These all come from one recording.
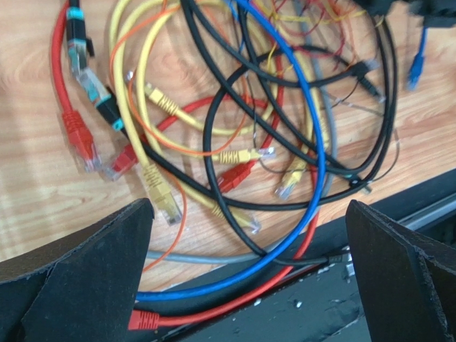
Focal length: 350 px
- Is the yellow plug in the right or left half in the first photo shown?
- Left.
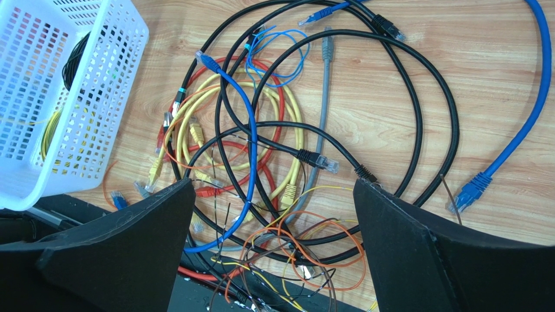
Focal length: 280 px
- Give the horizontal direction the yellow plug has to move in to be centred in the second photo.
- Right.
